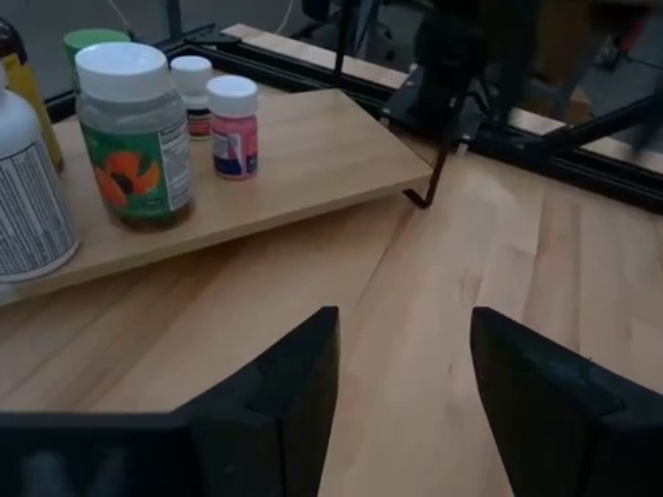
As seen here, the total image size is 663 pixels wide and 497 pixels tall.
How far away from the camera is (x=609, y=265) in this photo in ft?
1.42

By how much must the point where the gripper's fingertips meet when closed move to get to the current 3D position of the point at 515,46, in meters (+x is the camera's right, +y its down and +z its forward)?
(0.061, -0.108, 0.080)

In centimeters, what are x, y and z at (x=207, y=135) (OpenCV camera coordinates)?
(-11.5, -10.6, 43.2)

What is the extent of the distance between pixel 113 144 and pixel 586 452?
0.30 m

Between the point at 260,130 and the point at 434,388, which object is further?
the point at 260,130

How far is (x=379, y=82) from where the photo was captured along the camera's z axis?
2.237 feet

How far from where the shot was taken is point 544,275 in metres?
0.41

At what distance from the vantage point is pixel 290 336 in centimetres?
8.7

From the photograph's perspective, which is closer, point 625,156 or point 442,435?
point 442,435

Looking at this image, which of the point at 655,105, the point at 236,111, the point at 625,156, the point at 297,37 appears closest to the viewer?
the point at 655,105

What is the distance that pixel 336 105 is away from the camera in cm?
51.7

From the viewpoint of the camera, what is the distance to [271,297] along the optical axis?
0.36 meters

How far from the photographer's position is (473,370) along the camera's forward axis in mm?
328

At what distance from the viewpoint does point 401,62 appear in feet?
9.12

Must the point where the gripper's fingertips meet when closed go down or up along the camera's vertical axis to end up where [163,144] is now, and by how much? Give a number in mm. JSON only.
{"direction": "up", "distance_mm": 86}

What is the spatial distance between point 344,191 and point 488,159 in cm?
25.5

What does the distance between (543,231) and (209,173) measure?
1.126 ft

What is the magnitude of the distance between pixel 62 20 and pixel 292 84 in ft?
8.96

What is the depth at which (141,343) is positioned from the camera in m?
0.32

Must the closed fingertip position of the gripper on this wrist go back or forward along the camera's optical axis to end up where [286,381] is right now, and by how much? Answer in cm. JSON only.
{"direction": "back", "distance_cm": 4.0}

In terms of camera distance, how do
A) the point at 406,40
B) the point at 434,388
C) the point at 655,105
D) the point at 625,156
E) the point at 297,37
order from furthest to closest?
the point at 406,40
the point at 297,37
the point at 625,156
the point at 434,388
the point at 655,105

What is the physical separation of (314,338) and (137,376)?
257mm

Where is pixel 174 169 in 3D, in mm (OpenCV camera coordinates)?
(-105, -54, 311)

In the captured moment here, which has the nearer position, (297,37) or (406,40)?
(297,37)

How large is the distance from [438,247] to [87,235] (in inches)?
11.43

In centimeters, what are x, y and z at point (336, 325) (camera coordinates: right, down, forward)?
(0.1, 1.7, 9.7)

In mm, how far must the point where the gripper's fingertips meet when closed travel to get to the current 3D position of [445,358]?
244
